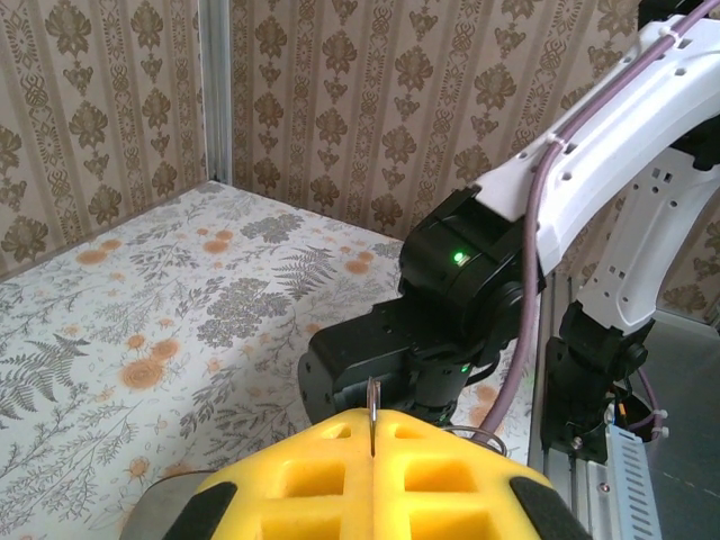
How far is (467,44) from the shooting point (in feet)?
2.294

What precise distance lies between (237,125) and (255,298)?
47.6cm

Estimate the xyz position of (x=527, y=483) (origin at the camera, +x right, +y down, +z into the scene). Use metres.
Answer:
(0.023, 0.031, 0.063)

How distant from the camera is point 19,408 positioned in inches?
17.31

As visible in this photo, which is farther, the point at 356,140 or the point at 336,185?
the point at 336,185

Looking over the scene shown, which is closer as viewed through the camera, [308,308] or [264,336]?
[264,336]

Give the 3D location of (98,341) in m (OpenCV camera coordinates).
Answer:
(-0.322, 0.086, 0.527)

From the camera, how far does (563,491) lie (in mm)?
454

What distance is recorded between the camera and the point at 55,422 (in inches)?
17.08

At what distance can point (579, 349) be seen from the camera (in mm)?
499

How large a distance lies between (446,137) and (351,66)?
8.40 inches

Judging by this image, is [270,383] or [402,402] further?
[270,383]

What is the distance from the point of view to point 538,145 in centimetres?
27.8

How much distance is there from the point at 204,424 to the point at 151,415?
5.6cm

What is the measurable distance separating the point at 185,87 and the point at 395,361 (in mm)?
794

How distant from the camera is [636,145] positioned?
270mm

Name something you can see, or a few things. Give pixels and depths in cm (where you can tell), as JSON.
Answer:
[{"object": "green light", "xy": [458, 257], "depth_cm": 26.0}, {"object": "purplish-grey cable", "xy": [531, 245]}]

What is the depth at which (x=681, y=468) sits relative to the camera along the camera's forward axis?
497 millimetres
